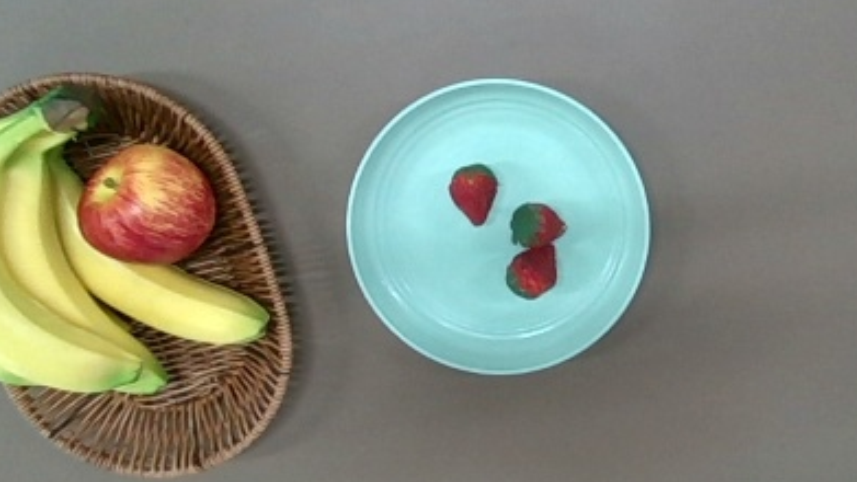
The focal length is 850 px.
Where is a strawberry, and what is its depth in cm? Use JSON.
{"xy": [474, 187], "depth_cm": 54.1}
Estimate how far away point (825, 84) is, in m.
0.556
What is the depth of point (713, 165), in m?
0.569
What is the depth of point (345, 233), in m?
0.583
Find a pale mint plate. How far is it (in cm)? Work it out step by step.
Pixel: (430, 268)
Endpoints: (347, 226), (649, 226)
Apparent size = 649 - 347 = 302 px
True size ≈ 19.8 cm
Depth = focal length * true size / apparent size = 850 * 19.8 / 302 = 55.7 cm
